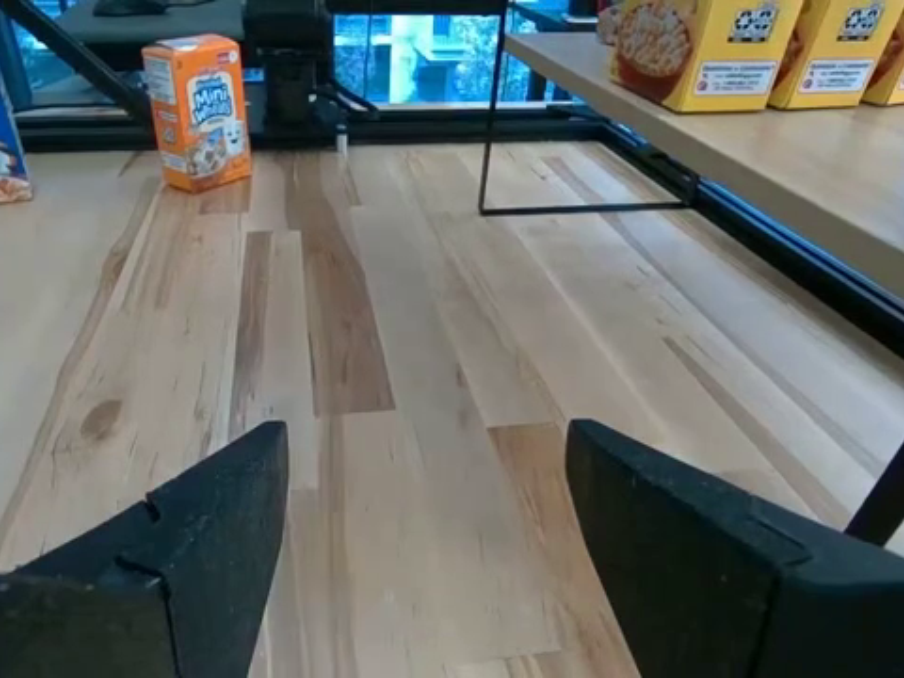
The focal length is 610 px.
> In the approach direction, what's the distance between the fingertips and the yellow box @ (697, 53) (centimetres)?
19.1 centimetres
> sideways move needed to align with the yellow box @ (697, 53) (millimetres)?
right 127 millimetres
